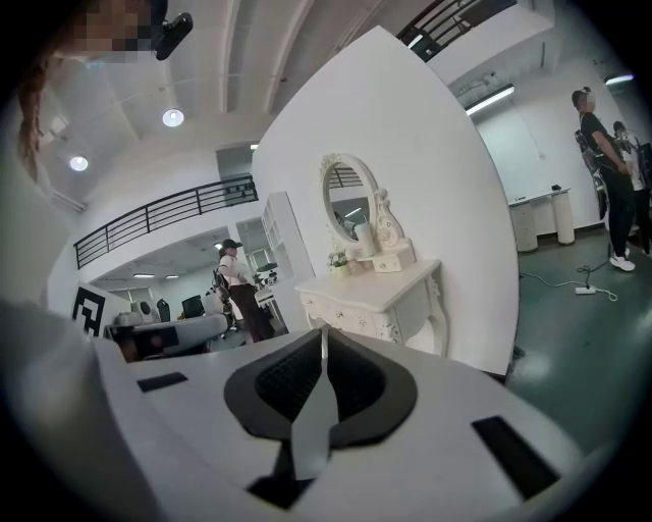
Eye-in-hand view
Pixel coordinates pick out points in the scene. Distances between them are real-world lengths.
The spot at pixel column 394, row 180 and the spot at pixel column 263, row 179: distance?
2.90 meters
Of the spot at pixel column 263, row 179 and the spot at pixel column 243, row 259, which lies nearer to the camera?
the spot at pixel column 263, row 179
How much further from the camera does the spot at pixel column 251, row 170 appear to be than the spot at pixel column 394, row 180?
3.20 meters
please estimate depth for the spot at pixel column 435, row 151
0.48 meters
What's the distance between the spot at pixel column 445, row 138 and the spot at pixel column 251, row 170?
4.88 meters
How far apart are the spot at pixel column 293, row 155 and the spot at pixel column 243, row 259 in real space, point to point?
2.82 meters
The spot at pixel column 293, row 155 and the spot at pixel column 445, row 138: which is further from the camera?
the spot at pixel column 293, row 155
